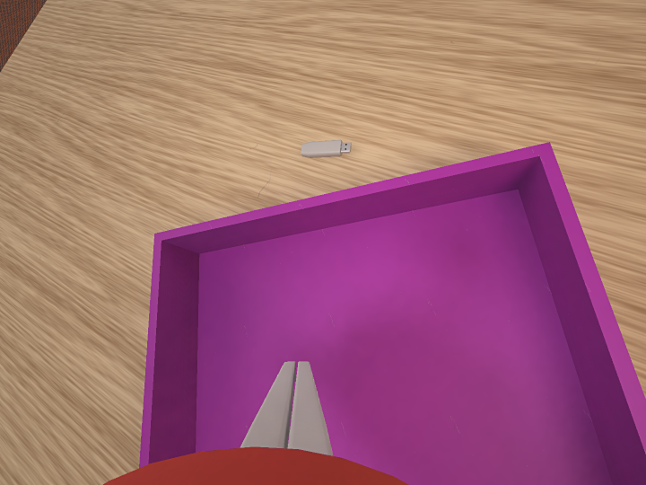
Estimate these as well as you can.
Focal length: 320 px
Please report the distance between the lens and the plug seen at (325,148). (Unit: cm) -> 23.5
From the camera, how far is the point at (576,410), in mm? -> 156
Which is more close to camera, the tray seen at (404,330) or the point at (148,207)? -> tray seen at (404,330)
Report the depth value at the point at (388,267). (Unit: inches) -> 7.9
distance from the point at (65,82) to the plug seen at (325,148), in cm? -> 35.8
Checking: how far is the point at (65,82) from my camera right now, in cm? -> 37.5
